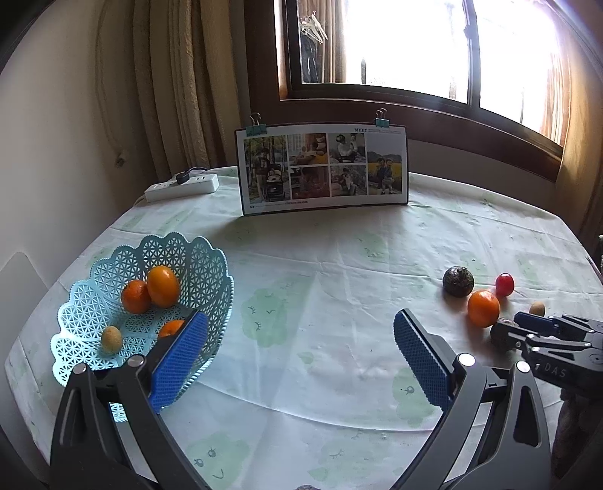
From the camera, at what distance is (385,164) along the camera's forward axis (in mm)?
362

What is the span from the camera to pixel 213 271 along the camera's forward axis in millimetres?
215

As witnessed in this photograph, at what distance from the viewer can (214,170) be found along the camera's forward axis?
54.9cm

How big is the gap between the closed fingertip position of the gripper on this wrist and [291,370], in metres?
0.079

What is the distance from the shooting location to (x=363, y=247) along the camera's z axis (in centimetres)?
29.6

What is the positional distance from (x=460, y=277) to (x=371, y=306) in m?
0.112

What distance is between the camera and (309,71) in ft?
2.382

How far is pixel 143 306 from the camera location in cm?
20.3

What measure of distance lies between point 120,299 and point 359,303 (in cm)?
27.9

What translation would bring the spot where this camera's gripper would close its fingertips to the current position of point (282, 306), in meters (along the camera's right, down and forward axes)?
(-0.017, 0.025, 0.097)

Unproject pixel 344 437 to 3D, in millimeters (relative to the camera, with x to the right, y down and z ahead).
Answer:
(33, 138, 123)

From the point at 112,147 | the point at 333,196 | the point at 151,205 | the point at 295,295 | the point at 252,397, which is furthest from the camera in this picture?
the point at 112,147

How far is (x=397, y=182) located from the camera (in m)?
0.375

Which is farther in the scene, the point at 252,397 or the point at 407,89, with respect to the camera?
the point at 407,89

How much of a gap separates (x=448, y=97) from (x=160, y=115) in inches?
43.07

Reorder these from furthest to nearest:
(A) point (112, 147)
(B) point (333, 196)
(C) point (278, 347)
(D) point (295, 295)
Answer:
(A) point (112, 147) > (B) point (333, 196) > (D) point (295, 295) > (C) point (278, 347)

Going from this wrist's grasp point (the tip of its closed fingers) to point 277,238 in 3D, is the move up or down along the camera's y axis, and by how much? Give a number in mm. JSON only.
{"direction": "up", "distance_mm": 47}

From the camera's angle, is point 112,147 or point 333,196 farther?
point 112,147

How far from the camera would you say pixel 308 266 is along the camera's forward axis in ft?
0.896

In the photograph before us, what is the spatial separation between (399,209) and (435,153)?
0.452 m

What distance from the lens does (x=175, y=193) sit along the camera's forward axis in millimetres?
457

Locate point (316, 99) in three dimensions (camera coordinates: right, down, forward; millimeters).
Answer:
(55, -491, 661)

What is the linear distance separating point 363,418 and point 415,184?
44.6 cm

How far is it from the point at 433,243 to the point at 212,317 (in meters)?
0.298

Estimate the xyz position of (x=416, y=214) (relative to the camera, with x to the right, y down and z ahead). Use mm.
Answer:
(201, -56, 359)

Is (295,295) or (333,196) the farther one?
(333,196)

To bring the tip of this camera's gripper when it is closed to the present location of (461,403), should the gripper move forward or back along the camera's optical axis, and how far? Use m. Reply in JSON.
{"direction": "back", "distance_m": 0.088}
